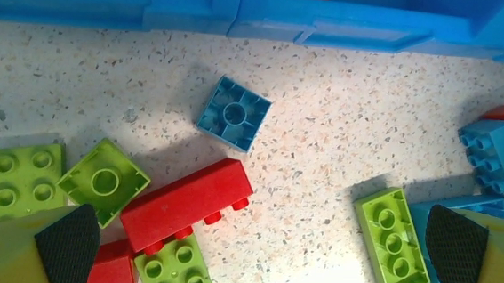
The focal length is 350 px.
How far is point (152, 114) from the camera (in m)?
0.20
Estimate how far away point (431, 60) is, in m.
0.26
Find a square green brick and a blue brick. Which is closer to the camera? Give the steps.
Square green brick: at (25, 173), depth ≈ 17.0 cm
Blue brick: at (235, 112), depth ≈ 19.5 cm
Depths: 17.0 < 19.5
Closer to the camera: square green brick
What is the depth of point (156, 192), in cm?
18.2
